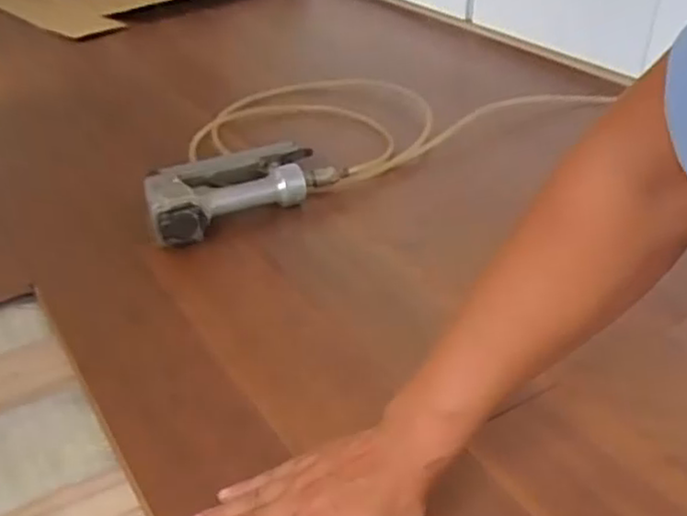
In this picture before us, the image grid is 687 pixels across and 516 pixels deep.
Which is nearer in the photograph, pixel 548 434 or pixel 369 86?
pixel 548 434

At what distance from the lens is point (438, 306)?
736 millimetres

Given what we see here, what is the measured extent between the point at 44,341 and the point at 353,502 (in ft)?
1.386

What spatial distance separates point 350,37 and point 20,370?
0.966 metres

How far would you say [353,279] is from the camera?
2.536ft

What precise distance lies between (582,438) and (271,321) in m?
0.311

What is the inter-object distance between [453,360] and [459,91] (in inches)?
35.43

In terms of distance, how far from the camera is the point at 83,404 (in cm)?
63.5

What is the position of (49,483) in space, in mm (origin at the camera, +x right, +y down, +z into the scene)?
(-247, 189, 561)

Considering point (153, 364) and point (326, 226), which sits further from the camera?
point (326, 226)

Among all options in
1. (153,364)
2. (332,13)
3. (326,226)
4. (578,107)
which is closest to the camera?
(153,364)

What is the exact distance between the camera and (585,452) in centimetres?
56.7

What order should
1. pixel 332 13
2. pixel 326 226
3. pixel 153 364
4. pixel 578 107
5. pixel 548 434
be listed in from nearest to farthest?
pixel 548 434, pixel 153 364, pixel 326 226, pixel 578 107, pixel 332 13

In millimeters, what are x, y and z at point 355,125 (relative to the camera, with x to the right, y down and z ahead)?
(17, -198, 1089)

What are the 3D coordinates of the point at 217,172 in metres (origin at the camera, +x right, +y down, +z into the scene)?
(-0.164, -0.110, 0.918)

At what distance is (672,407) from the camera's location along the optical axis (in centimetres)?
59.9

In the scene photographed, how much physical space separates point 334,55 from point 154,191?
2.187 feet

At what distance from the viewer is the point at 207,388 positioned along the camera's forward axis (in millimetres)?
633

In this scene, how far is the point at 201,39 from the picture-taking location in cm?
138.9

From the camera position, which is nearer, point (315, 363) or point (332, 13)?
point (315, 363)

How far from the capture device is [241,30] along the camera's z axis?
4.643 ft

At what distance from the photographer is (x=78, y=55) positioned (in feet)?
4.409

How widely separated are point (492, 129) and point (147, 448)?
0.667 meters
